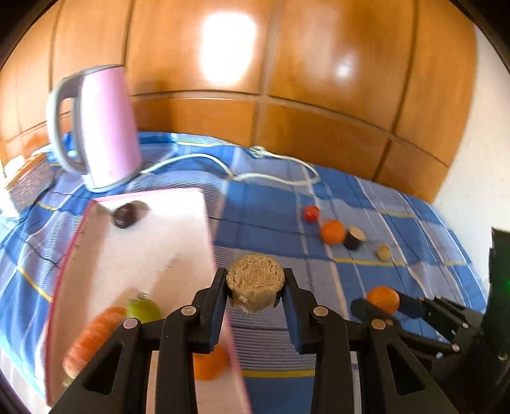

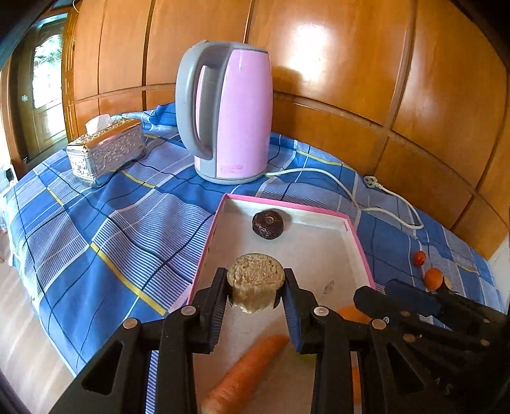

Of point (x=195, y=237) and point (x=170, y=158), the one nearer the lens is point (x=195, y=237).
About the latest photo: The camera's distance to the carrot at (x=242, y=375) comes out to 11cm.
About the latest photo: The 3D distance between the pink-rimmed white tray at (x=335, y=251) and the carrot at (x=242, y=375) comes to 20cm.
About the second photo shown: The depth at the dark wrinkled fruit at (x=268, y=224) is 24cm.
